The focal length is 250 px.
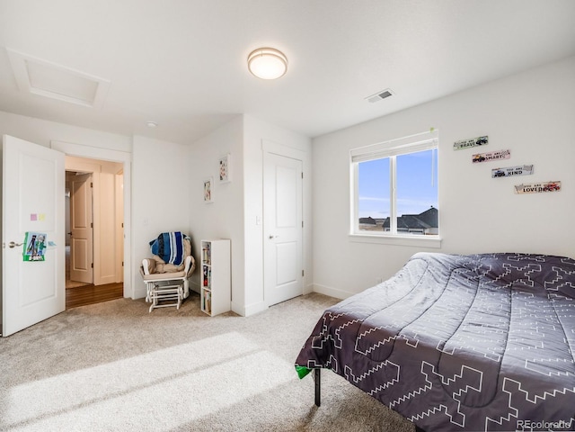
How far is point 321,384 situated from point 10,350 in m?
2.81

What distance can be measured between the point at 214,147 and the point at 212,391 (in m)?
3.00

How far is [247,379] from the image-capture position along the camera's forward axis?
188 cm

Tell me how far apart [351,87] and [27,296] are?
13.5 feet

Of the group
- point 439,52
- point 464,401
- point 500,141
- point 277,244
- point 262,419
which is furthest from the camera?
point 277,244

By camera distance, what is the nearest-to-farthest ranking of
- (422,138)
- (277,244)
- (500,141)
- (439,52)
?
(439,52) → (500,141) → (422,138) → (277,244)

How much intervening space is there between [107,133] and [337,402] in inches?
171

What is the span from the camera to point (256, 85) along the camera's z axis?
7.95 feet

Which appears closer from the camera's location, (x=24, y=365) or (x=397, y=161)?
(x=24, y=365)

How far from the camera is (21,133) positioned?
9.91ft

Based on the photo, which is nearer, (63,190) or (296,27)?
(296,27)

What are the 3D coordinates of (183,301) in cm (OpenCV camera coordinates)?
(-151, 125, 363)

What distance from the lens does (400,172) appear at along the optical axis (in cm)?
320

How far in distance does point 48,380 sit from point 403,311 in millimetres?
2607

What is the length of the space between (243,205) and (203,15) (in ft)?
6.22

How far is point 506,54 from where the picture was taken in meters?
2.01

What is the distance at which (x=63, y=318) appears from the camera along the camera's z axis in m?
3.01

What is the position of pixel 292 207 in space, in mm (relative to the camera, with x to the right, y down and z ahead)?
(74, -127, 3717)

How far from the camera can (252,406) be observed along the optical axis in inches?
63.4

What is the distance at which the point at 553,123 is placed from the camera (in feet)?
7.00

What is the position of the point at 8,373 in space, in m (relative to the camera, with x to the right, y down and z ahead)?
(-2.18, 1.23, 1.95)

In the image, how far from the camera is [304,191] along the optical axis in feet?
12.8

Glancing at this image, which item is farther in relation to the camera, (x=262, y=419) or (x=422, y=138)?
(x=422, y=138)
